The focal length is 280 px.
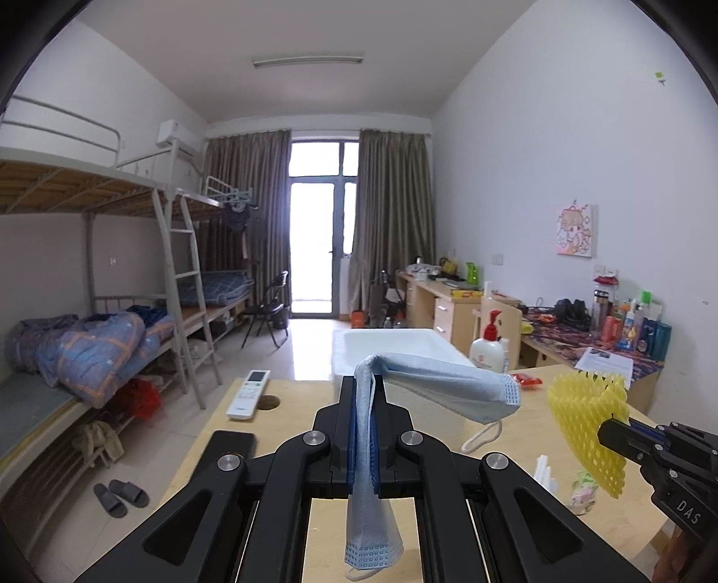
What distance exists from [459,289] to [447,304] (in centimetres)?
34.2

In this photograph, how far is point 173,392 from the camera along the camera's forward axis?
66.10 inches

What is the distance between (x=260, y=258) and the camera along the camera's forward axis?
348.1 centimetres

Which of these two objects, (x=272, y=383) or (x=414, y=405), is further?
(x=272, y=383)

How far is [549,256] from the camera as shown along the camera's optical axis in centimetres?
143.5

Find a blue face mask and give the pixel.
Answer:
[431,388]

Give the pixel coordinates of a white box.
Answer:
[395,345]

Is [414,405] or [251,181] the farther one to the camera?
[251,181]

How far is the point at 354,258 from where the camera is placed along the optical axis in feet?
12.095

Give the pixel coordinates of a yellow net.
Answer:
(588,426)

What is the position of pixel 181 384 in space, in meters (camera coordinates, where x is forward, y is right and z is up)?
(1.699, -1.345, -0.538)

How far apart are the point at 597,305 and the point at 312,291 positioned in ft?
11.485

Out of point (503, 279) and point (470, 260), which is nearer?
point (503, 279)

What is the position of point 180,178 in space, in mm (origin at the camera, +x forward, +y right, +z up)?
(2734, -2361, 1752)

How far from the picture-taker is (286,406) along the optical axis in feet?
1.640

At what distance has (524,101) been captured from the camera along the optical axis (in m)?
1.338

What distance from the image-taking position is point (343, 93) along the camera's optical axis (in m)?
2.734

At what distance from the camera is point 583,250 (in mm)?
1134

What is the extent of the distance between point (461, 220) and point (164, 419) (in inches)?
127.41

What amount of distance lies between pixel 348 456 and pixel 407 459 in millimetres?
18

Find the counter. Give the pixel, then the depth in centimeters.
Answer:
(296,395), 54.7 centimeters
